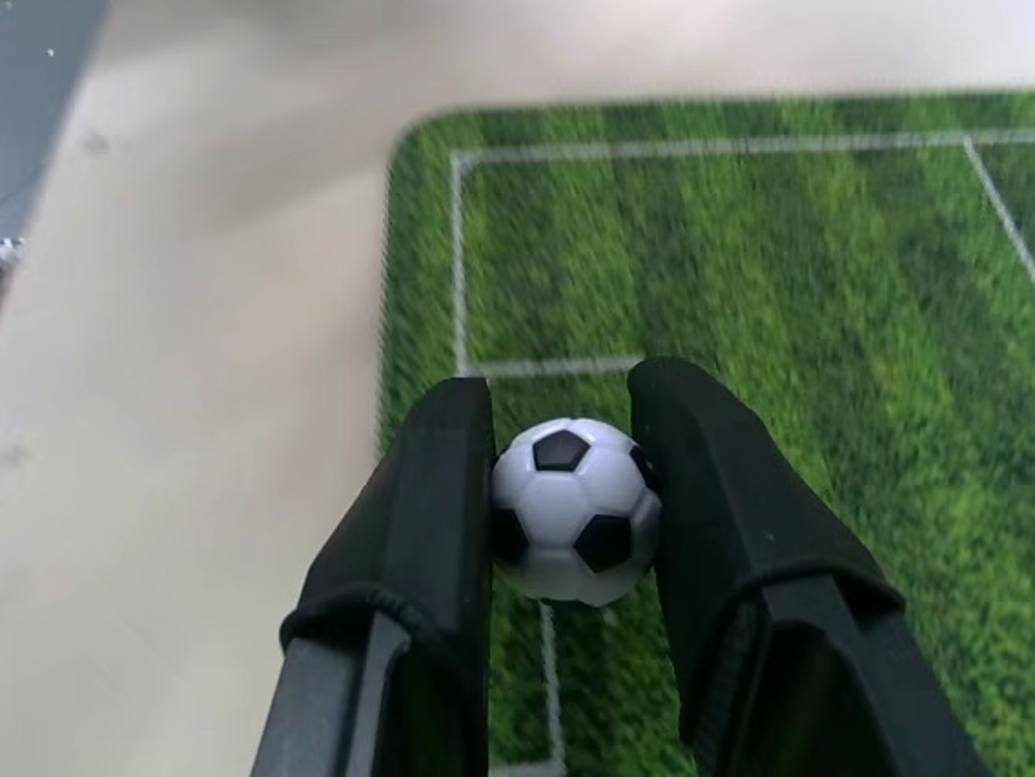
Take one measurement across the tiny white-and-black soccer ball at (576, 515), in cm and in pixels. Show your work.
Physical size ~ 2.1 cm
Edge pixels: (576, 418), (576, 600)
Size in pixels = 600 - 418 = 182 px
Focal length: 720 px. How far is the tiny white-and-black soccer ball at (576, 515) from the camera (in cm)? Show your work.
Depth = focal length * physical size / size in pixels = 720 * 2.1 / 182 = 8.3 cm
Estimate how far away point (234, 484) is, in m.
0.118
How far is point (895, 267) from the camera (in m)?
0.142
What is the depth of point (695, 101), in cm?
16.5
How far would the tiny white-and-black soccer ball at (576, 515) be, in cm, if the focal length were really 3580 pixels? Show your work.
Depth = focal length * physical size / size in pixels = 3580 * 2.1 / 182 = 41.3 cm
